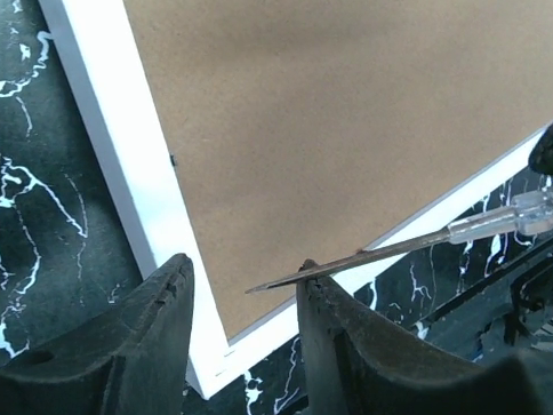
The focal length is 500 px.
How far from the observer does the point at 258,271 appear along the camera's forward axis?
22.0cm

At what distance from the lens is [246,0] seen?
18.3cm

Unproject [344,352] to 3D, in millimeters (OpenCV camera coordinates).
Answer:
(11, 23, 78)

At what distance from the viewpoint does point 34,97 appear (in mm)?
163

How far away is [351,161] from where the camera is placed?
0.24m

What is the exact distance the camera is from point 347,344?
0.08m

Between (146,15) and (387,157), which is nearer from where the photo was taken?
(146,15)

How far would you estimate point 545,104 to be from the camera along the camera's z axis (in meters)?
0.35

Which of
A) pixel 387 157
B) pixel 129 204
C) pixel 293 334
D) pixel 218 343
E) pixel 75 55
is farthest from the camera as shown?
pixel 387 157

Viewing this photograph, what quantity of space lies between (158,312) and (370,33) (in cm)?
17.9

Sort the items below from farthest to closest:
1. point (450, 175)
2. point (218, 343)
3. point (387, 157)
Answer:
point (450, 175), point (387, 157), point (218, 343)

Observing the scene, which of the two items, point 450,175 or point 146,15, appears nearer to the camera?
point 146,15

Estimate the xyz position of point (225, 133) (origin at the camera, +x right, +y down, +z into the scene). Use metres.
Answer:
(-0.020, -0.029, 0.192)

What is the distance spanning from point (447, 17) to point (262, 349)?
7.62 inches

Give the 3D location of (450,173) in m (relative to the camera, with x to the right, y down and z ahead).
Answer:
(0.103, -0.020, 0.298)

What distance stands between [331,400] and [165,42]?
0.13 meters

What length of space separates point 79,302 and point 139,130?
3.00 inches

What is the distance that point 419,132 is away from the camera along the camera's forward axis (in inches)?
10.67

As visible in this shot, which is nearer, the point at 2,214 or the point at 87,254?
the point at 2,214

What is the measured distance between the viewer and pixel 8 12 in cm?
15.1

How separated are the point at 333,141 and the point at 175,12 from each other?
0.314 feet

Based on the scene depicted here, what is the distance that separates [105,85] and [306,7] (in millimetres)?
93

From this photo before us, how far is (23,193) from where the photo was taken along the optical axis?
16.8 cm
